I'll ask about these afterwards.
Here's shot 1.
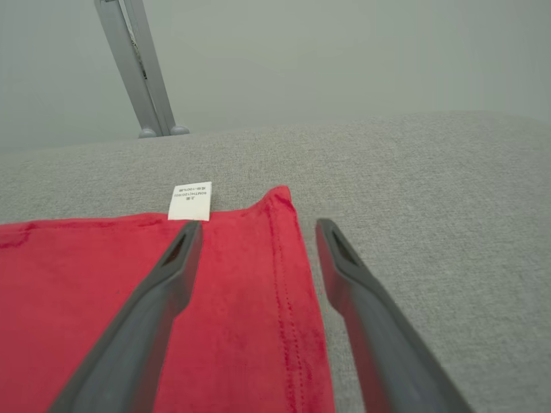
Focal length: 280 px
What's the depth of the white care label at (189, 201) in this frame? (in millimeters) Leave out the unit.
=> 183
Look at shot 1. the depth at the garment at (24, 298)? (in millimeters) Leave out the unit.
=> 141
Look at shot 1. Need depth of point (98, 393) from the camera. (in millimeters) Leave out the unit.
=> 49
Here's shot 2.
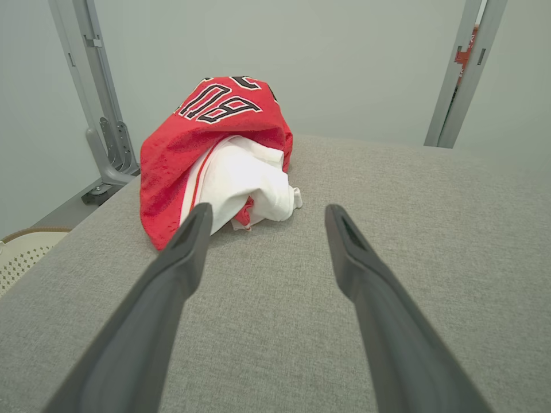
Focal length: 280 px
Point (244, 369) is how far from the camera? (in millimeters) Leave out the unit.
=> 187
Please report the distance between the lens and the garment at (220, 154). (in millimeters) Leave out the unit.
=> 278
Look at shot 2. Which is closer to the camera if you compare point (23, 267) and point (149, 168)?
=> point (149, 168)
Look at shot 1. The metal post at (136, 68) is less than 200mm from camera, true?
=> no
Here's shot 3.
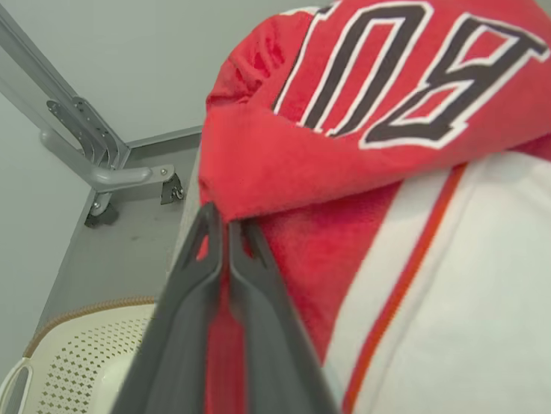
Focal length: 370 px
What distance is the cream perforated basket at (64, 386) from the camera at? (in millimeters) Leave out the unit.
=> 517
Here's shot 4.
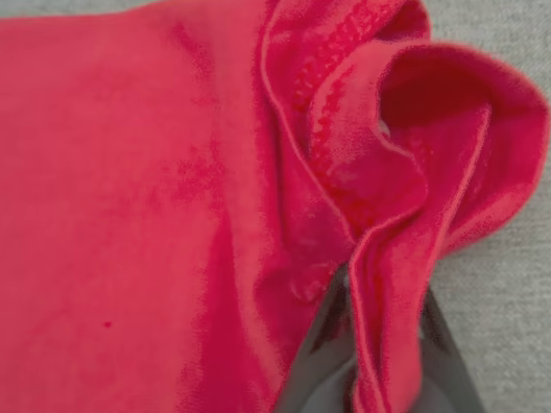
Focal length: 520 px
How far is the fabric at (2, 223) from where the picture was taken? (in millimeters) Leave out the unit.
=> 113
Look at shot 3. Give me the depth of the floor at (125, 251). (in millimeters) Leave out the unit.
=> 758
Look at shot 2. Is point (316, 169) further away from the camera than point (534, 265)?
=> yes
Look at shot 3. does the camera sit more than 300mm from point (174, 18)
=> yes
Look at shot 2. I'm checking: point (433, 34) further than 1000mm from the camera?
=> no
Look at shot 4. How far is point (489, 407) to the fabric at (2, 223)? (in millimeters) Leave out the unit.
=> 101
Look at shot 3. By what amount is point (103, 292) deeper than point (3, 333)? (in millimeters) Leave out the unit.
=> 179
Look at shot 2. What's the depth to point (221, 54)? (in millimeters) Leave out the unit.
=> 740
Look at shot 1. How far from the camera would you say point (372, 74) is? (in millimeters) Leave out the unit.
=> 544
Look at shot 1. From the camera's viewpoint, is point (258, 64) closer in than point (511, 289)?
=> no
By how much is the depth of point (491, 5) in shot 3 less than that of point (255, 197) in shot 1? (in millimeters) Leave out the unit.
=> 81
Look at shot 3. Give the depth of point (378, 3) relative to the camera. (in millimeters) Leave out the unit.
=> 128
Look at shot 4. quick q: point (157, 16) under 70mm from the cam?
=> no
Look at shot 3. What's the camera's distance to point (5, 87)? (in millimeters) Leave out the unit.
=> 581
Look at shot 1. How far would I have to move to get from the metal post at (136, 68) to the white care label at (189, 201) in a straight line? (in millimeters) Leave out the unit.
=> 441
